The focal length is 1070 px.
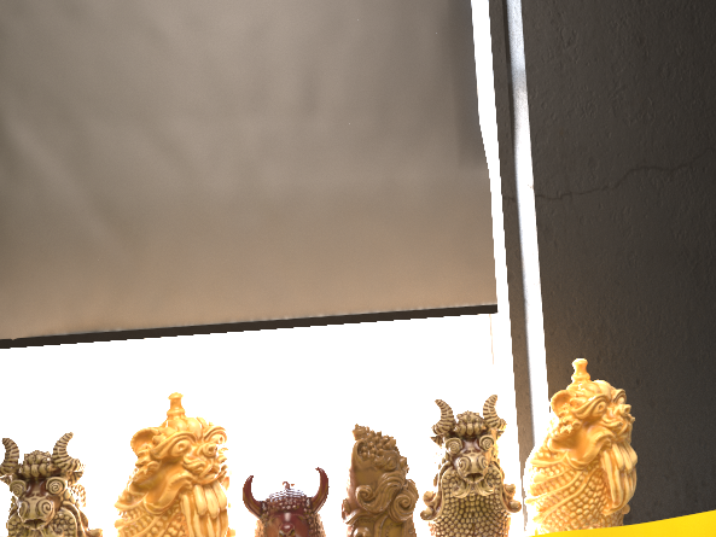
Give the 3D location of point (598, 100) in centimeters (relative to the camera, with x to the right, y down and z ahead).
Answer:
(76, -53, 331)

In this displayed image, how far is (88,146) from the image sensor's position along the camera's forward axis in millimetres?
3330

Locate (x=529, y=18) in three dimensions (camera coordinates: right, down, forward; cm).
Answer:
(54, -78, 329)

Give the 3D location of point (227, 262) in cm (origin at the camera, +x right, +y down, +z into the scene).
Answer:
(-40, -2, 337)

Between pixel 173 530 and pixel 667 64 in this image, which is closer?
pixel 173 530

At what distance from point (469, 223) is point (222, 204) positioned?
0.79 meters

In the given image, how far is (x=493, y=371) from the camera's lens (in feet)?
12.3

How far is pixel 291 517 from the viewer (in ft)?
8.81

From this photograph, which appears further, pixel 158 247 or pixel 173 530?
pixel 158 247

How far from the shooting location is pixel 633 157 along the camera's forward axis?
332 centimetres

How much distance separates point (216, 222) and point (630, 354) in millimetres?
1356

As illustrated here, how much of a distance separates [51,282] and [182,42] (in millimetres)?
838

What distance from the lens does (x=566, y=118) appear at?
3.29 meters

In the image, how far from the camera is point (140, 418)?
3.61 metres

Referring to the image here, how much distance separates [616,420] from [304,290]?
1103mm

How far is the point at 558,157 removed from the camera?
10.8 ft

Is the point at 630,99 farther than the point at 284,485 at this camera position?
Yes

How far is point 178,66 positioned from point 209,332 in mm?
833

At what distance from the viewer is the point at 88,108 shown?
10.9 feet

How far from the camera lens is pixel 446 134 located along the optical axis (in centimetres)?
347

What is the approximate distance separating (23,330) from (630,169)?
192 centimetres
